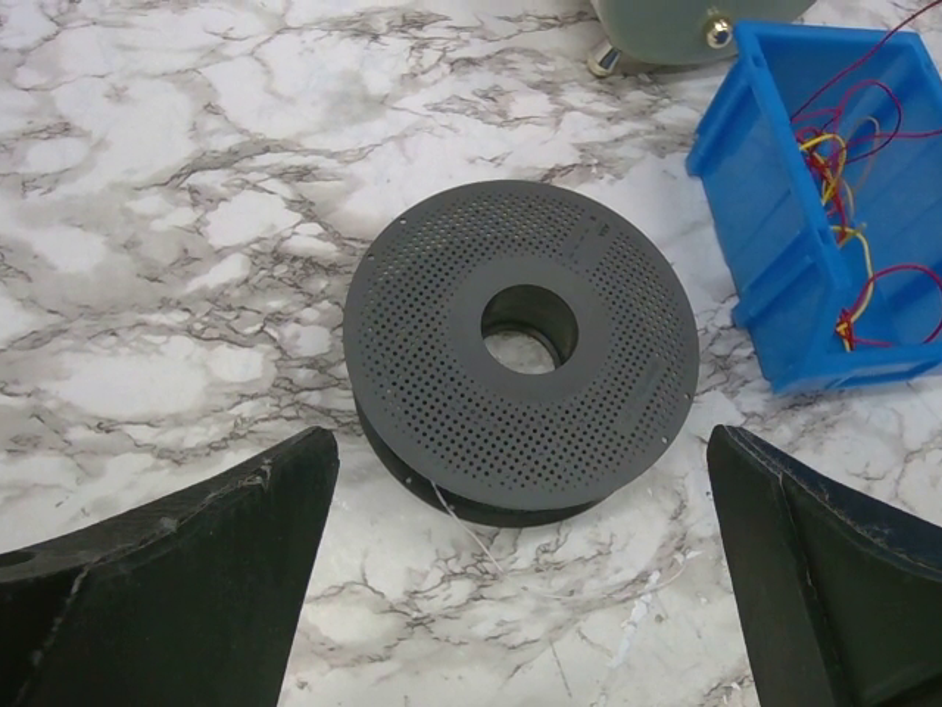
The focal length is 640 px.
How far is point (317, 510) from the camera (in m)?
0.136
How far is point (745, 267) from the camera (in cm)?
44.8
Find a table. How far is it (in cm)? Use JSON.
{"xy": [103, 265], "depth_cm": 38.2}
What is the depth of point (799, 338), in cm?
39.1
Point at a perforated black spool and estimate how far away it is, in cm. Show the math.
Pixel: (427, 339)
Endpoints: (351, 389), (691, 313)
Size in pixels = √((691 − 351)² + (389 − 313)²) = 348 px
Actual size ≈ 19.5 cm
Distance = focal length × actual size ÷ size in pixels = 640 × 19.5 ÷ 348 = 35.9 cm
